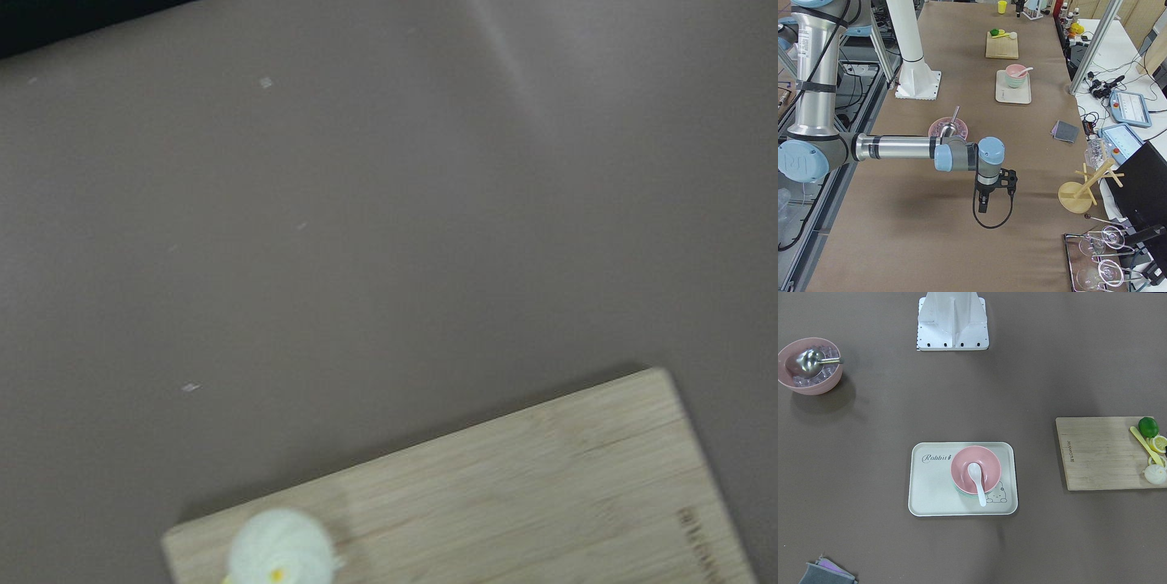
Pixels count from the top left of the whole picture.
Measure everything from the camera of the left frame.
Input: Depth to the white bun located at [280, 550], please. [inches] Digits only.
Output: 12.1
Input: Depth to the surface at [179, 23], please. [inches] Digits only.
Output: 15.9
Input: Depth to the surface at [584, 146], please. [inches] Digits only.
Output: 15.5
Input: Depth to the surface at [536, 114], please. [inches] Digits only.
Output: 15.6
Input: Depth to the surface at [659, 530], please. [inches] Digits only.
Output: 13.6
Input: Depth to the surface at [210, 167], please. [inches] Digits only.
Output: 15.3
